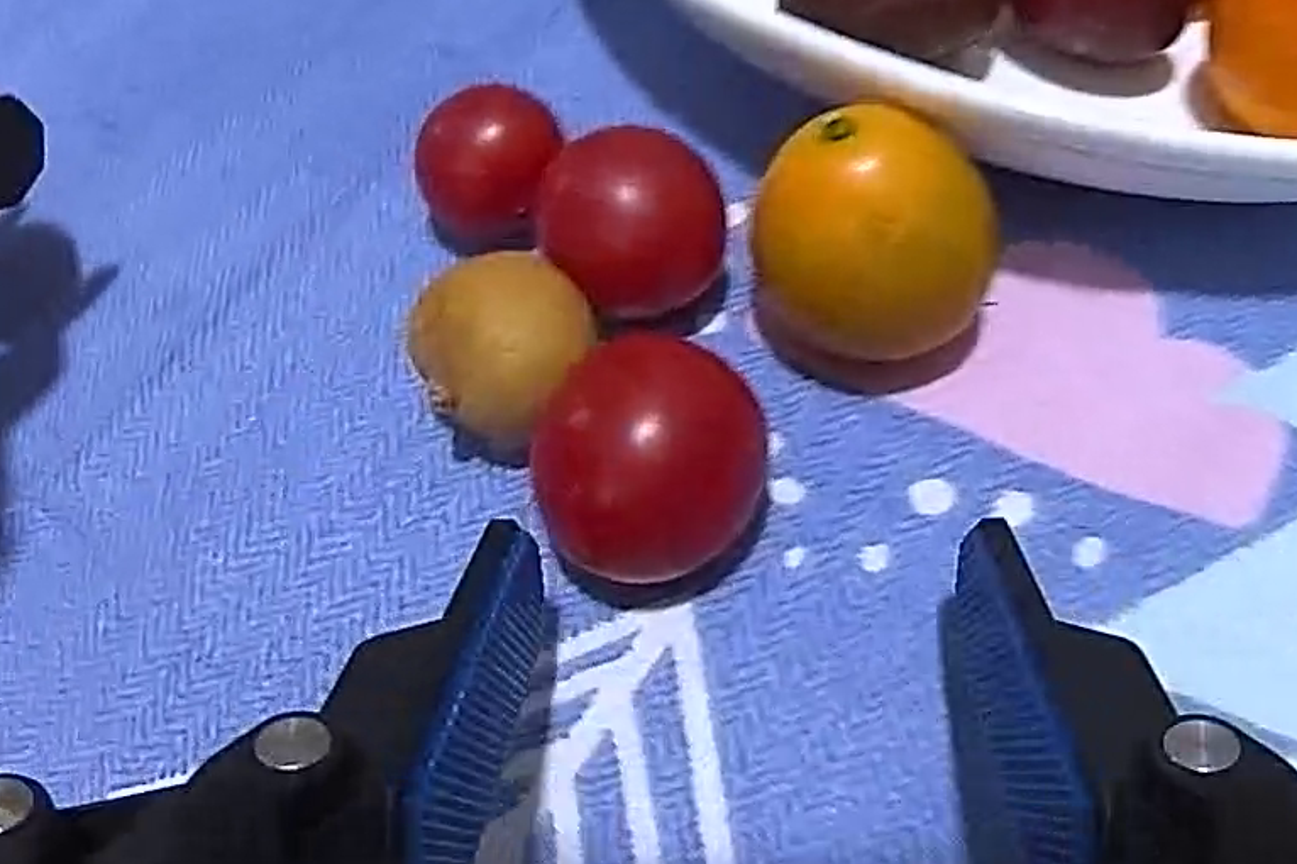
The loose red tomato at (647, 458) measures 3.1 centimeters across.
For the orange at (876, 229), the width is 3.6 centimeters.
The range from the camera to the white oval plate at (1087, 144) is 15.1 centimeters.
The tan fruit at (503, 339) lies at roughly 14.1 centimeters from the camera.
